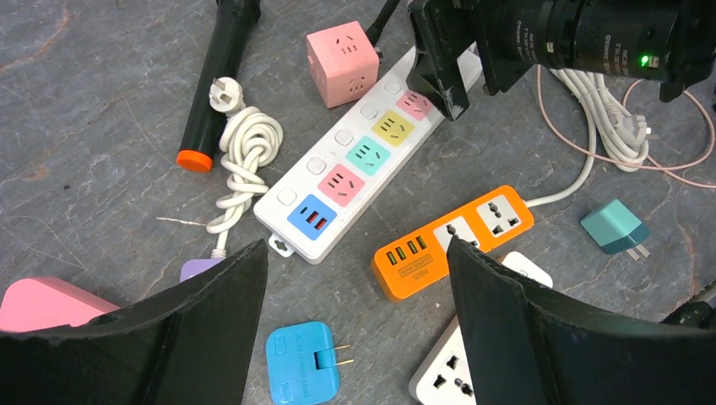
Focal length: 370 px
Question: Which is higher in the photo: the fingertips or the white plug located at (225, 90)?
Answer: The white plug located at (225, 90) is higher in the photo.

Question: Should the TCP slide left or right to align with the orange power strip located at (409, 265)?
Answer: Right for the orange power strip located at (409, 265).

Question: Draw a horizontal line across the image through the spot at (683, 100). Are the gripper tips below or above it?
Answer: In the image, the gripper tips are below the spot at (683, 100).

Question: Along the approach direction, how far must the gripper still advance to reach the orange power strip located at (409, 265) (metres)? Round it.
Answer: Something like 0.08 m.

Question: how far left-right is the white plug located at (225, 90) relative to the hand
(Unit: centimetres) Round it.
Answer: Around 13 cm left.

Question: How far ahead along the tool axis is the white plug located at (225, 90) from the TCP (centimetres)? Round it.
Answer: 23 cm along the approach axis.

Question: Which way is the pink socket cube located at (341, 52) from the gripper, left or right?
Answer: left

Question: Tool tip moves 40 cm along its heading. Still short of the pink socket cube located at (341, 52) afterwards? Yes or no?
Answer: No

